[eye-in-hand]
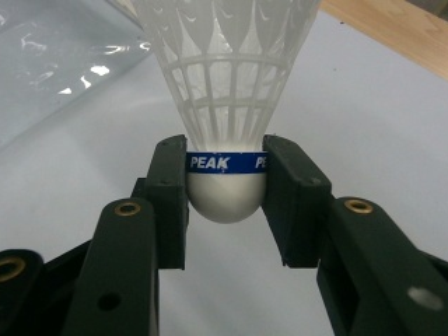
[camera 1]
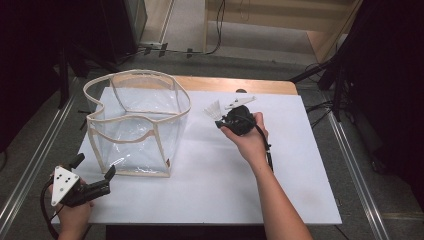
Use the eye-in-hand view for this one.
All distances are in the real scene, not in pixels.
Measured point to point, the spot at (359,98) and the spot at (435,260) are 7.3 in apart.
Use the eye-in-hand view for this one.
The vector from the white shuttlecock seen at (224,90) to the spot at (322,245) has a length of 2.0 in.
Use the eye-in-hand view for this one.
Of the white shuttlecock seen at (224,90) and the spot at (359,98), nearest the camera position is the white shuttlecock seen at (224,90).
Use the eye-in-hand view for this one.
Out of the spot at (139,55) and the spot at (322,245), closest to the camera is the spot at (322,245).
